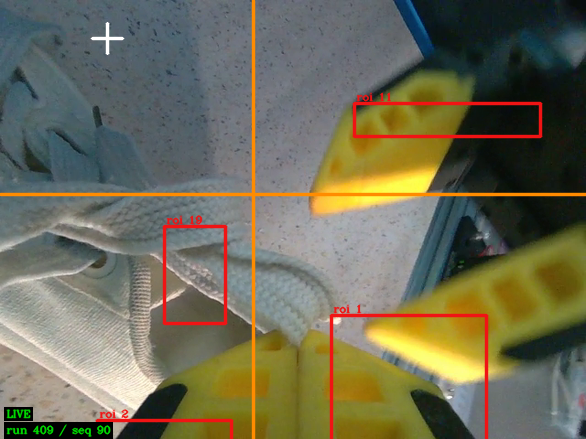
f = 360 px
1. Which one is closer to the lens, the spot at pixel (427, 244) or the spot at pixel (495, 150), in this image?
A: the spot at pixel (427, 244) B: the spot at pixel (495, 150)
B
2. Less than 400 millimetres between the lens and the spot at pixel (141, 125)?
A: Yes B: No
A
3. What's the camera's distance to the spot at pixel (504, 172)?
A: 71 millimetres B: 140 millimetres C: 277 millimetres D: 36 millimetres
B
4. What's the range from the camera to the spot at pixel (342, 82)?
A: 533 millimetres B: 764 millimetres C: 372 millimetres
C
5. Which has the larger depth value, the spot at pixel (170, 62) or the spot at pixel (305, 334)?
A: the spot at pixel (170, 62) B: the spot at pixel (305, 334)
A
